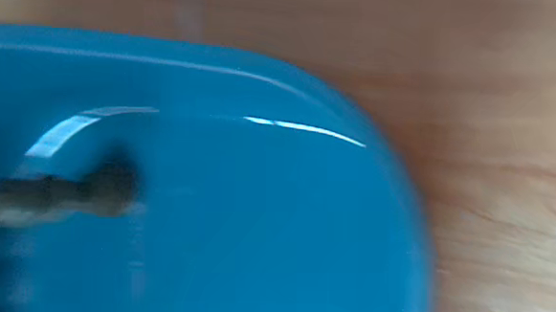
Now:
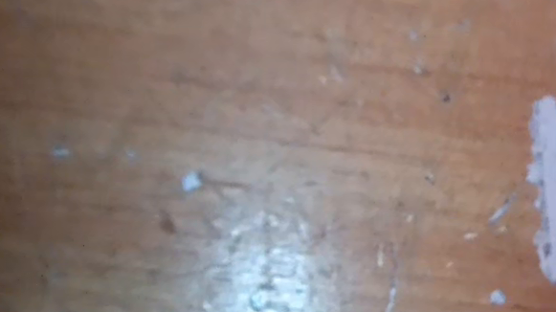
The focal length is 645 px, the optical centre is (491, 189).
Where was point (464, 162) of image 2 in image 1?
out of view
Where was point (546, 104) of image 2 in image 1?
out of view
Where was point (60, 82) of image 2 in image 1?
out of view
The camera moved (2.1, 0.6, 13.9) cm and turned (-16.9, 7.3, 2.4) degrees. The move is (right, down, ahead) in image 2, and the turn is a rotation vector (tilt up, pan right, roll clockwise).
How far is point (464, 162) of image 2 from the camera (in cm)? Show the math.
Match in image 1: out of view, so can't triangulate
Estimated depth ≈ 8.8 cm
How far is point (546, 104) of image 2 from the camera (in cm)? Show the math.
Match in image 1: out of view, so can't triangulate
Estimated depth ≈ 8.6 cm
